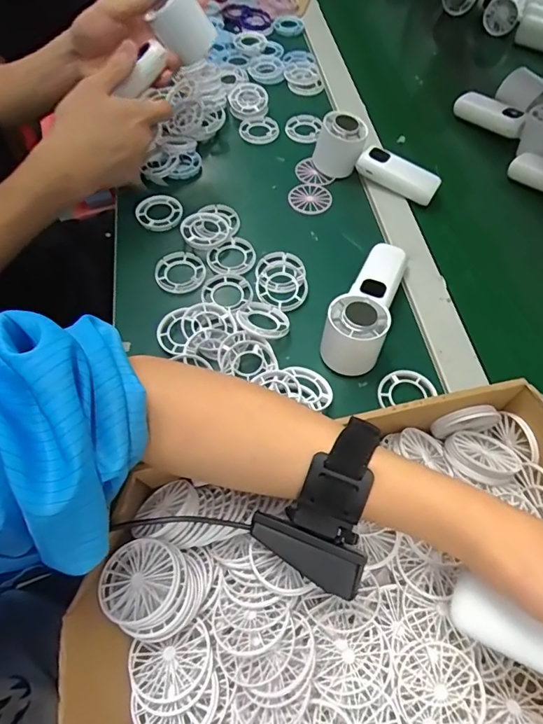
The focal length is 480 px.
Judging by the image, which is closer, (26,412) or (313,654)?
(26,412)

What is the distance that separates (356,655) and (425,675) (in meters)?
0.043

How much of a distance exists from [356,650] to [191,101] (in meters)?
0.627

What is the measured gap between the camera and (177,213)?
1.777 ft

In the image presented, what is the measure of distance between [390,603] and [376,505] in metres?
0.107

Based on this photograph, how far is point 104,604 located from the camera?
0.974 ft

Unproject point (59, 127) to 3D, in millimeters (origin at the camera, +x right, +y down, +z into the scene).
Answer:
(-193, -214, 436)

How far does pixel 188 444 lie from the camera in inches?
10.55

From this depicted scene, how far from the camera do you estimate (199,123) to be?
24.15 inches

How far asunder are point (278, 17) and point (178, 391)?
79.5 cm

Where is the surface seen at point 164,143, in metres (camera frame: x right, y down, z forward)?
(-0.132, -0.271, 0.592)

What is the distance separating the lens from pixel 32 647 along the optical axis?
1.227 ft

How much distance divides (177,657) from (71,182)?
1.273 ft

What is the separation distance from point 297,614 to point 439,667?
9.1 centimetres

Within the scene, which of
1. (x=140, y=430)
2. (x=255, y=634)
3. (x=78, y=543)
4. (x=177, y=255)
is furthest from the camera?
(x=177, y=255)

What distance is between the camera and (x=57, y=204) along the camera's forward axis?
0.434m

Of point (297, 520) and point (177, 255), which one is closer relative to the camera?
point (297, 520)

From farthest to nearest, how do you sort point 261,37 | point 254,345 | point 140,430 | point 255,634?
point 261,37 > point 254,345 > point 255,634 > point 140,430

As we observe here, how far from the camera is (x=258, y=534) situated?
293mm

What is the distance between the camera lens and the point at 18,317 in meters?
0.251

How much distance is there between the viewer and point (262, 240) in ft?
1.793

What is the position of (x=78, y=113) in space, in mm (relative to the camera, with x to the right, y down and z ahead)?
(-178, -229, 439)

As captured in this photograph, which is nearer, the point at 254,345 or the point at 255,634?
the point at 255,634
